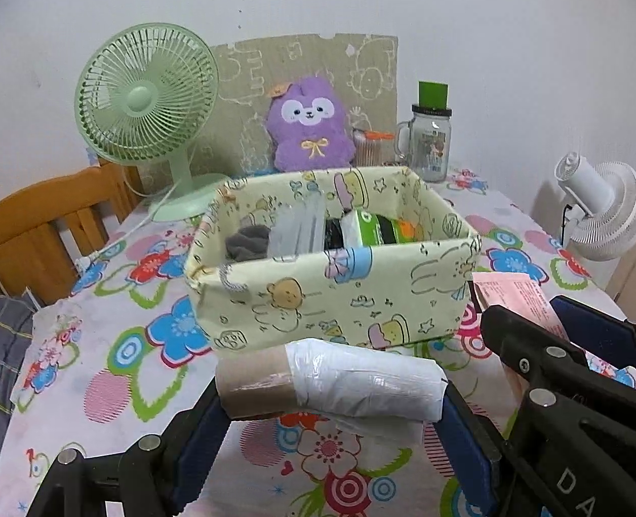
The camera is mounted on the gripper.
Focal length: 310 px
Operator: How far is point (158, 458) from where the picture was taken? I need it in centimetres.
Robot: approx. 6.1 cm
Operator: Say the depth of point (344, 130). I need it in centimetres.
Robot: approx. 52.2 cm
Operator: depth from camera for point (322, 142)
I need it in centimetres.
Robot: approx. 49.8 cm
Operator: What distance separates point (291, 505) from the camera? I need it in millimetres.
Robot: approx. 143 mm
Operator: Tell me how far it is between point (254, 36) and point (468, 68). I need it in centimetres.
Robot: approx. 45.0 cm
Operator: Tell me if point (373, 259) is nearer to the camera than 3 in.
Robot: no
